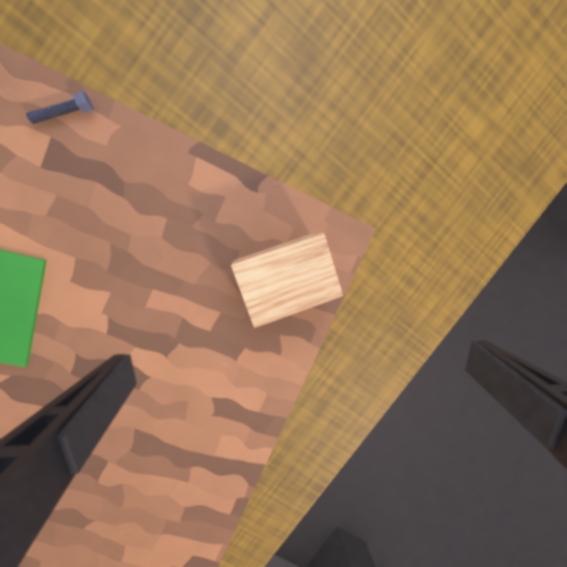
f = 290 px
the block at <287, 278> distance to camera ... 0.17 meters.
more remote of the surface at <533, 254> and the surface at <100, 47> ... The surface at <533, 254>.
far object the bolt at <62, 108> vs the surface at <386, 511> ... The surface at <386, 511>.
